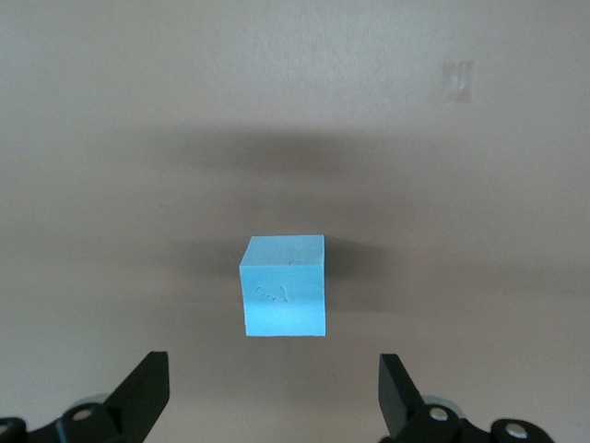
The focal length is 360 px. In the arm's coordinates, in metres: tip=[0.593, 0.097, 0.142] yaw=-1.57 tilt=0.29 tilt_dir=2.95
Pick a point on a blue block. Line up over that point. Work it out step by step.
Blue block: pixel (286, 286)
Spot straight below the gripper: (289, 273)
Gap right in the image ≈ -0.002 m
Gap up in the image ≈ -0.009 m
Image right, in the arm's axes = (cos(yaw), sin(yaw)) = (cos(-1.57), sin(-1.57)) = (0.001, -1.000)
Image up, in the arm's axes = (-sin(yaw), cos(yaw)) = (1.000, 0.001)
Move = gap right · image right + gap up · image up = -0.002 · (0.001, -1.000) + (-0.009) · (1.000, 0.001) = (-0.009, 0.002) m
Goal = tip + move = (0.593, 0.097) + (-0.009, 0.002) = (0.584, 0.099) m
Length of the move = √((-0.009)² + 0.002²) = 0.009 m
Lined up to begin with (within 0.02 m)? 0.009 < 0.02, so yes
